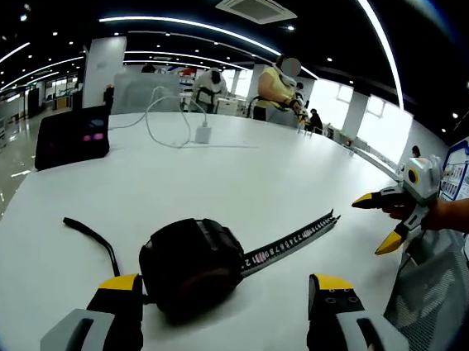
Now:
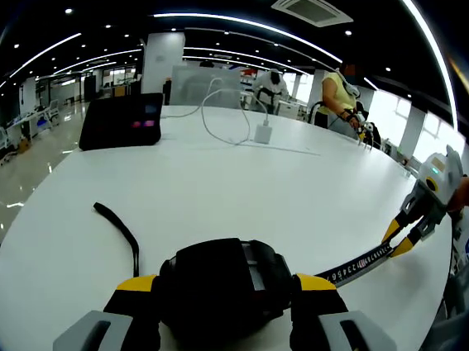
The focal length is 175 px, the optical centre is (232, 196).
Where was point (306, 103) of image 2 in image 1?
[245, 98]
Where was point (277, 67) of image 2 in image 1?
[217, 65]
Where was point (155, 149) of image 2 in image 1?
[107, 160]
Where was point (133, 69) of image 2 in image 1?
[75, 78]
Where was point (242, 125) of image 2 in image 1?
[183, 129]
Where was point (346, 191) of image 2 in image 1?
[286, 176]
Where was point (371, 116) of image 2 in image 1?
[312, 104]
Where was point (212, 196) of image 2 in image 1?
[165, 197]
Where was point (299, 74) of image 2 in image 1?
[238, 70]
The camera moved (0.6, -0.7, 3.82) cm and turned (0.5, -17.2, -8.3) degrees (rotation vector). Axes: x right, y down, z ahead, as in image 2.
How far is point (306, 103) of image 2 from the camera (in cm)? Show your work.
In image 1: (245, 98)
Lens distortion: too large to triangulate
Depth by eye ≈ 515.3 cm
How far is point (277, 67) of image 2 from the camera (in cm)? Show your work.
In image 1: (217, 65)
Lens distortion: too large to triangulate
Depth by eye ≈ 533.9 cm
